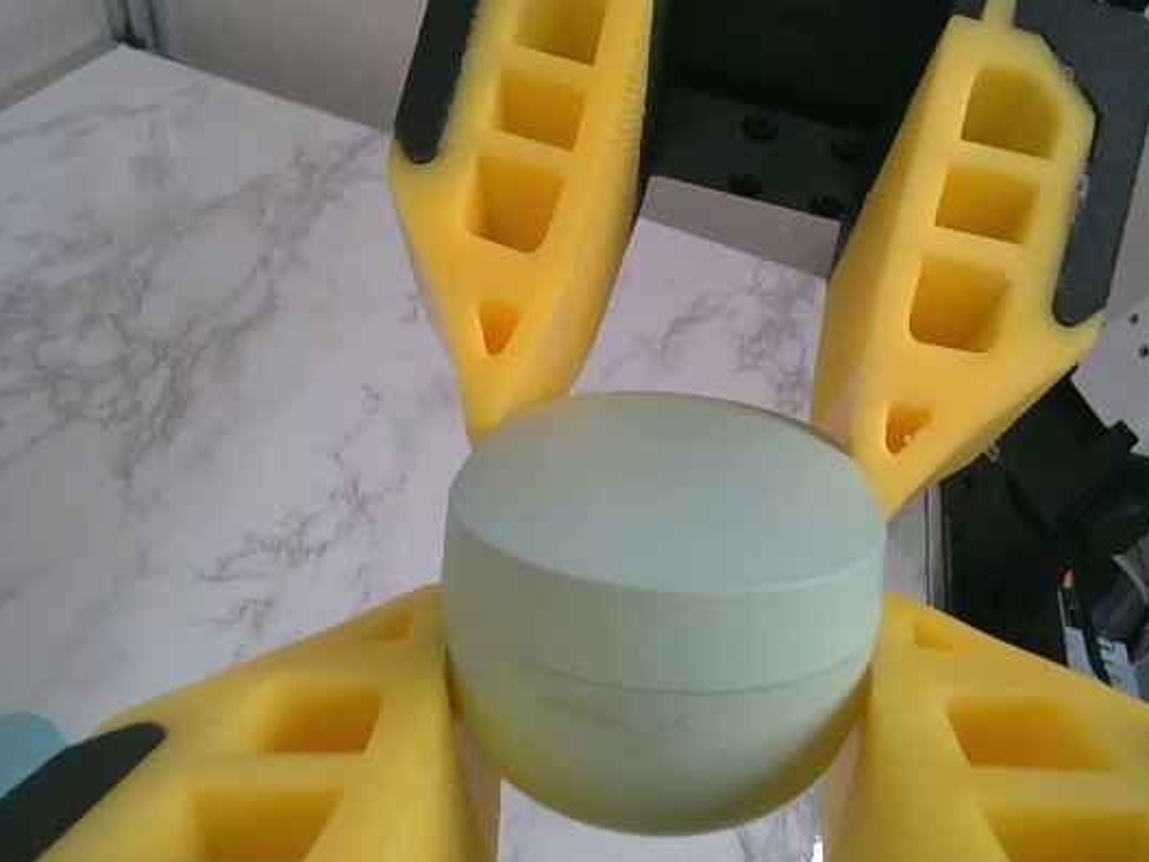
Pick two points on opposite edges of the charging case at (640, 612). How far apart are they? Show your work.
Actual span ≈ 3.6 cm
Opposite edges: (444, 595), (878, 633)
Span in pixels = sqrt((878 - 444)^2 + (633 - 595)^2) = 436 px
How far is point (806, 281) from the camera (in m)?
0.700
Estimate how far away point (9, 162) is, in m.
0.573
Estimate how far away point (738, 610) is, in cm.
6.2
